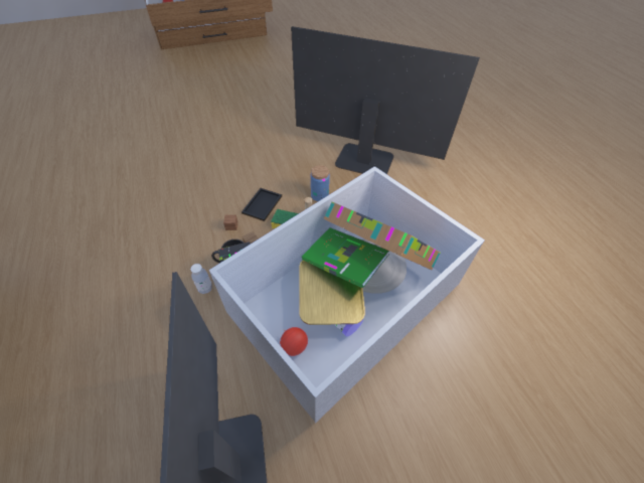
The spot at pixel (200, 155) is farther from the camera than the box at (382, 235) by 0.61 m.
From where the picture was taken, the monitor at (378, 95) is about 1.26 m away.
The camera is separated from the tray at (262, 204) by 1.33 m.
Of the spot at pixel (434, 133) and the spot at pixel (445, 297), the one nearer the lens is the spot at pixel (445, 297).
